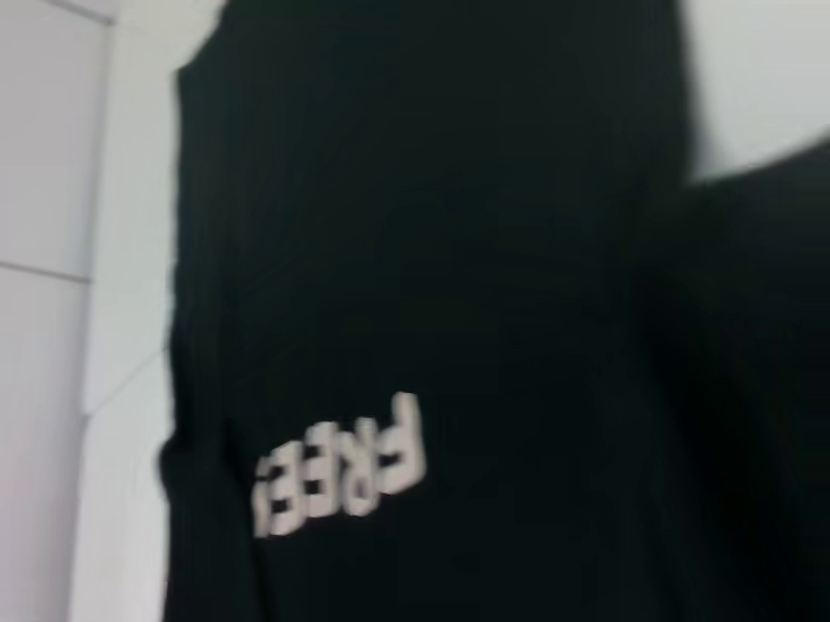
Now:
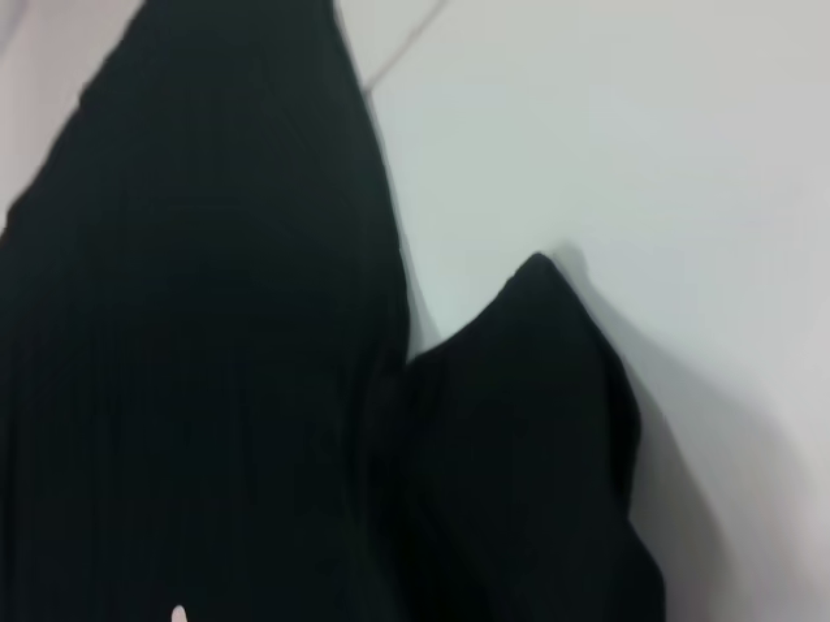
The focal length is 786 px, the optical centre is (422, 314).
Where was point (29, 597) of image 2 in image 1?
[254, 377]
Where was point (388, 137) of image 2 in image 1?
out of view
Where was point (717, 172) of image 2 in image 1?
out of view
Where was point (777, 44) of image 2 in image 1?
out of view
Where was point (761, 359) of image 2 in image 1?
out of view
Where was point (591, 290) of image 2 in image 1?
out of view
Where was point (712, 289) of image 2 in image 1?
out of view
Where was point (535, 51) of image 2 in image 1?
out of view
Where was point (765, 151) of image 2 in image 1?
out of view
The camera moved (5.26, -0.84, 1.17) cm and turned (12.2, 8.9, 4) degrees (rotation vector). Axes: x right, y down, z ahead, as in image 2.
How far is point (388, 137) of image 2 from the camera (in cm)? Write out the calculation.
In image 1: out of view, so can't triangulate
Depth ~ 35.5 cm
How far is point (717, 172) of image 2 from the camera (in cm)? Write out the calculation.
In image 1: out of view, so can't triangulate
Depth ~ 23.6 cm
